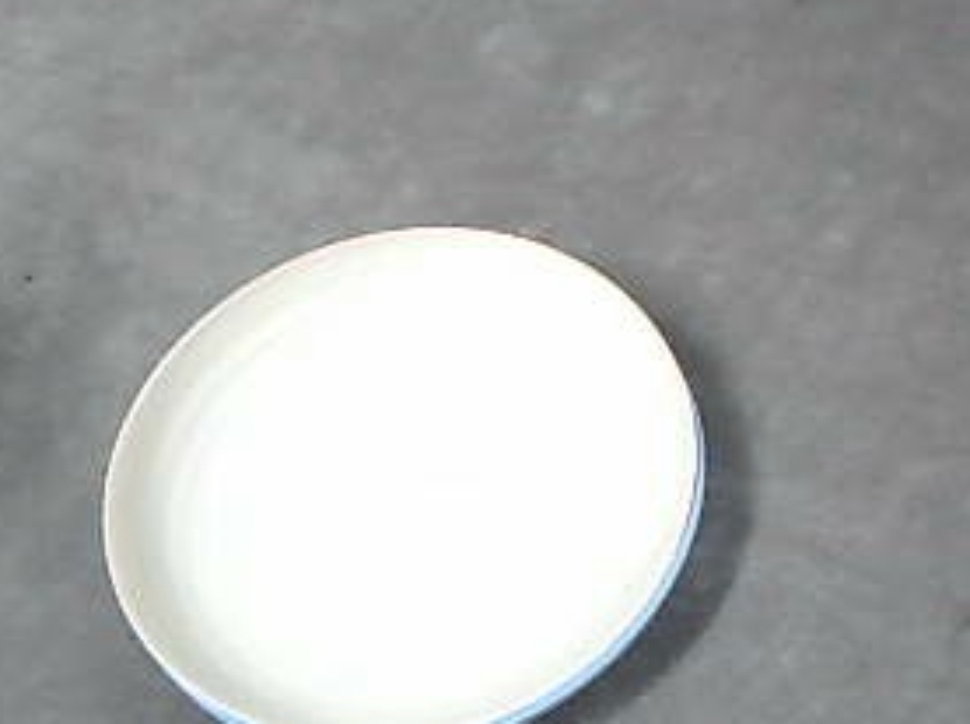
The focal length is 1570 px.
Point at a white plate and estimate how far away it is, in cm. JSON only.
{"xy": [404, 487], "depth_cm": 54.3}
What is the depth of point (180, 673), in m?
0.51
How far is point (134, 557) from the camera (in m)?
0.55
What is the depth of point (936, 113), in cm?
58.2
